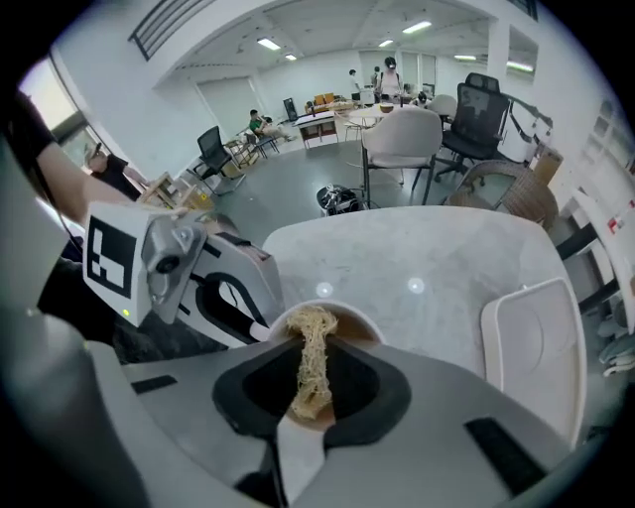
| point (208,205) observed depth (m) | 1.7 |
| farther object (point (199,164) | point (245,179)) | point (245,179) |
| depth excess of point (317,160) over point (420,186) (m) | 0.7 |
| point (199,164)–point (214,263) distance (m) | 2.7 |
| 3D dist point (317,160) to point (245,179) (m) | 1.2 |
| distance point (208,205) to point (229,245) (m) | 2.3 |
| camera range to point (214,263) (m) | 0.1 |
| point (229,245) camera depth (m) | 0.1 |
